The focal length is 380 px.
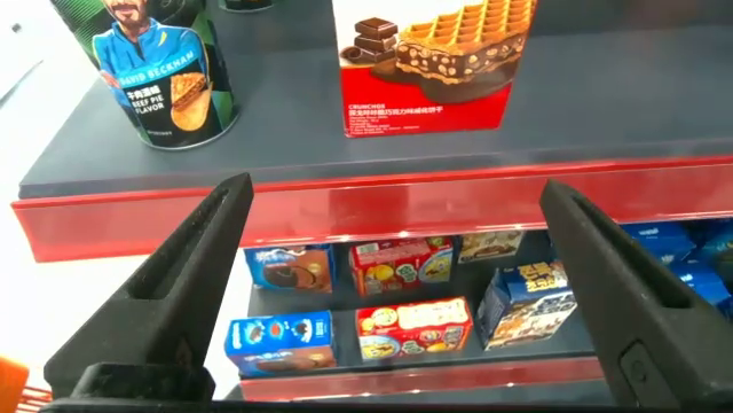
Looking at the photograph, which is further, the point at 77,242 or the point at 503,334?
the point at 503,334

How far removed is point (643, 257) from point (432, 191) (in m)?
0.136

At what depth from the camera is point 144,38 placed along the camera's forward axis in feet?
0.616

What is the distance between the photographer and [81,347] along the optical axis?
68mm

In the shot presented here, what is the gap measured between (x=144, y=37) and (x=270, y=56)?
0.122 meters

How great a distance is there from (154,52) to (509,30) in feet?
0.595

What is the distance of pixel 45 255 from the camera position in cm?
22.9

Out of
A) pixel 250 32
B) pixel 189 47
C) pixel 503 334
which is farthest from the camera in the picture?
pixel 503 334

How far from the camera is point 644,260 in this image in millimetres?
89

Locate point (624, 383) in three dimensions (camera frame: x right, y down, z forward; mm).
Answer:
(59, 39, 85)

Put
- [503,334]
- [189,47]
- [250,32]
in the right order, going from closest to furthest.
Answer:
[189,47] < [250,32] < [503,334]

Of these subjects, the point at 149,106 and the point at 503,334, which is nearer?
the point at 149,106

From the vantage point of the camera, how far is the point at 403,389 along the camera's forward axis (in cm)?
54.4

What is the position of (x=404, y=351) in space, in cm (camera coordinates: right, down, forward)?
(5.3, 19.2, 51.7)

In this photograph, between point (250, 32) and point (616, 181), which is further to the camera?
point (250, 32)

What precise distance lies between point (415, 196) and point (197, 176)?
0.129 m

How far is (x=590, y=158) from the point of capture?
8.63 inches

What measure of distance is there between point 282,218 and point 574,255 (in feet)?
0.536

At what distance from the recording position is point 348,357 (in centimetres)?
52.5

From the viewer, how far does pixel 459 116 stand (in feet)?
0.730

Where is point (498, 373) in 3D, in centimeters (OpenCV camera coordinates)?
(18.8, 22.8, 52.9)

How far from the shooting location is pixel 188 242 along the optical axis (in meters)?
0.096

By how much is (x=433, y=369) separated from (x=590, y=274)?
0.471m
